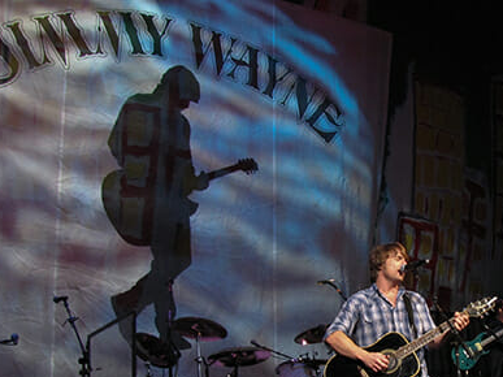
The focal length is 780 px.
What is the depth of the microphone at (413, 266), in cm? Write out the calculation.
Edges: (399, 269), (430, 263)
Actual size parallel to the image plane ≈ 18.6 cm
Size in pixels = sqrt((430 - 399)^2 + (269 - 263)^2) = 32 px
Distance from the camera = focal length * actual size / size in pixels = 780 * 18.6 / 32 = 453.4 cm
